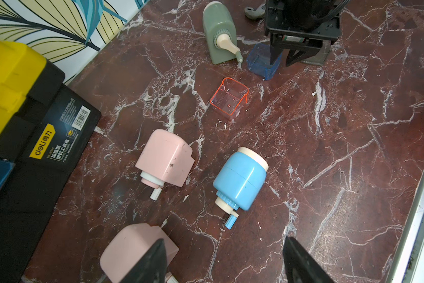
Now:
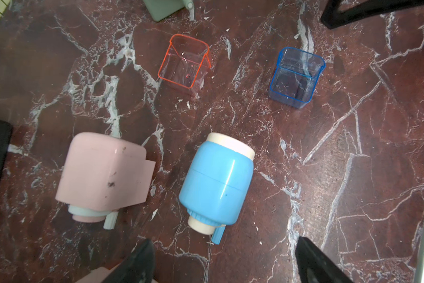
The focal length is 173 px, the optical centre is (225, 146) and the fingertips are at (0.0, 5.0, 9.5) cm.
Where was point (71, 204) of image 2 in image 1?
[144, 171]
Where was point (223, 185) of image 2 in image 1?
[244, 180]
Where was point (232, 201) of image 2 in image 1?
[248, 193]
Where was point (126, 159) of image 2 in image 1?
[182, 152]
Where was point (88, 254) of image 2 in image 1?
[132, 215]
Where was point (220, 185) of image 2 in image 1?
[242, 179]
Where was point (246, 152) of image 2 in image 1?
[263, 164]
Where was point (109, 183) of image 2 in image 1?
[170, 164]
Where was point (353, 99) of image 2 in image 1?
[350, 147]
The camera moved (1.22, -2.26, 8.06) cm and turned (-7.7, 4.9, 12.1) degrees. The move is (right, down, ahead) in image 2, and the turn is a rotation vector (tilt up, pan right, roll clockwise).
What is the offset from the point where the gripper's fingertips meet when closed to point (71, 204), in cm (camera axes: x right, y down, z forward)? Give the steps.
Same point in image 1: (144, 171)
Lens distortion: small
With the camera's turn undone = (144, 171) rotated by (7.7, -4.9, -12.1) degrees = (132, 167)
Parallax in x = 132 − 71 = 61 px
Pixels from centre = 132 − 225 = -93 px
Depth = (focal length × move right − pixels from centre × move ahead) ÷ parallax = (173 × 1.22 − (-93) × 8.06) ÷ 61 = (211.06 − (-749.58)) ÷ 61 = 960.64 ÷ 61 = 15.7 cm
Right of the camera ≈ -14.0 cm
Down from the camera ≈ 5.0 cm
From the fingertips = (right, down, depth) − fingertips = (-14.0, 5.0, 15.7) − (0.0, 5.0, 9.5) = (-14.0, 0.0, 6.2) cm
Between the fingers? no
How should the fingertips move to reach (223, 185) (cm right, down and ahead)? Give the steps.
Same point in image 1: (244, 180)
Lens distortion: small
With the camera's turn undone = (244, 180) rotated by (7.7, -4.9, -12.1) degrees = (233, 153)
Parallax in y = 153 − 185 = -32 px
Pixels from centre = 153 − 146 = 7 px
Depth = (focal length × move down − pixels from centre × move ahead) ÷ parallax = (173 × (-2.26) − 7 × 8.06) ÷ (-32) = (-390.98 − 56.42) ÷ (-32) = -447.4 ÷ (-32) = 14.0 cm
Right of the camera ≈ -0.2 cm
Down from the camera ≈ 3.0 cm
From the fingertips = (right, down, depth) − fingertips = (-0.2, 3.0, 14.0) − (0.0, 5.0, 9.5) = (-0.2, -2.0, 4.5) cm
Between the fingers? no
